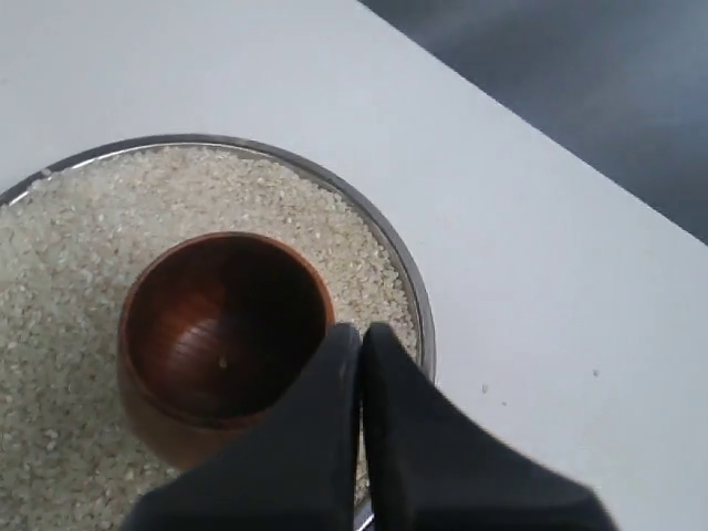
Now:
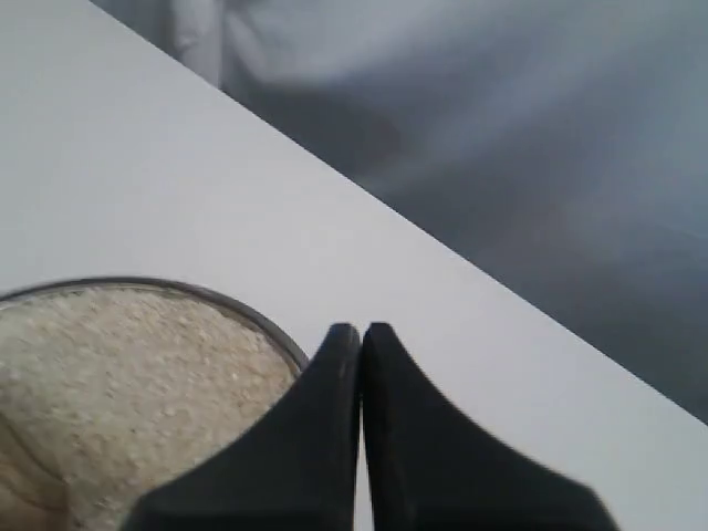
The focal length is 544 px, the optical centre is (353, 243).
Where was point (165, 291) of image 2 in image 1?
[239, 149]
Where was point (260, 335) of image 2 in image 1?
[338, 196]
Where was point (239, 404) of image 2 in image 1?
[324, 260]
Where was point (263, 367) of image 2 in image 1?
[344, 227]
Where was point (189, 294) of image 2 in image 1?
[263, 154]
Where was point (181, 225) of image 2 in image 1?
[238, 84]
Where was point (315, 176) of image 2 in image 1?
[369, 33]
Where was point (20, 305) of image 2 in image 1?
[100, 161]
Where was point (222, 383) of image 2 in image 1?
[307, 241]
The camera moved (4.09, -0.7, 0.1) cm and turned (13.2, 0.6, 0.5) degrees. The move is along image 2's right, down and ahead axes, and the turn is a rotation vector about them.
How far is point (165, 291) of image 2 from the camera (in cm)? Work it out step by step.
Match in image 1: (239, 149)
Lens distortion: small
Corrected for the turn = (239, 149) rotated by (-13.2, -0.6, -0.5) degrees = (234, 276)
Shift in x = 234 - 165 = 69 px
Pixels from centre = 234 - 353 = -119 px
Depth = (focal length * move right - pixels from centre * move ahead) / shift = (544 * 4.09 - (-119) * 0.1) / 69 = (2224.96 - (-11.9)) / 69 = 2236.86 / 69 = 32.4 cm
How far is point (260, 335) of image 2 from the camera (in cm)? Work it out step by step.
Match in image 1: (338, 196)
Lens distortion: small
Corrected for the turn = (338, 196) rotated by (-13.2, -0.6, -0.5) degrees = (332, 322)
Shift in x = 332 - 260 = 72 px
Pixels from centre = 332 - 353 = -21 px
Depth = (focal length * move right - pixels from centre * move ahead) / shift = (544 * 4.09 - (-21) * 0.1) / 72 = (2224.96 - (-2.1)) / 72 = 2227.06 / 72 = 30.9 cm
